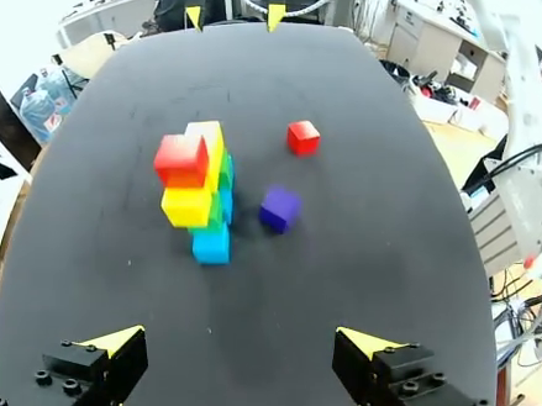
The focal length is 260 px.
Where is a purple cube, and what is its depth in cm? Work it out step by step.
Location: (280, 206)
Endpoints: (270, 227), (288, 192)
Span in pixels = √((288 − 270)² + (227 − 192)²) = 39 px
True span ≈ 4.0 cm
Depth = focal length × true span / span in pixels = 260 × 4.0 / 39 = 26.7 cm
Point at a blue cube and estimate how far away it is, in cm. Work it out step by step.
Location: (209, 243)
Endpoints: (192, 245), (228, 243)
Span in pixels = √((228 − 192)² + (245 − 243)²) = 36 px
True span ≈ 3.3 cm
Depth = focal length × true span / span in pixels = 260 × 3.3 / 36 = 23.8 cm
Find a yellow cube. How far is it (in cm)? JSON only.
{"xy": [184, 205], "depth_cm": 18.5}
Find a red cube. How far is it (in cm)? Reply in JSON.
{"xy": [303, 135], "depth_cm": 28.9}
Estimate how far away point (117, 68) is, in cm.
48.1
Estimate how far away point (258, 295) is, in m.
0.243
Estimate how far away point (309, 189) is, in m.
0.291
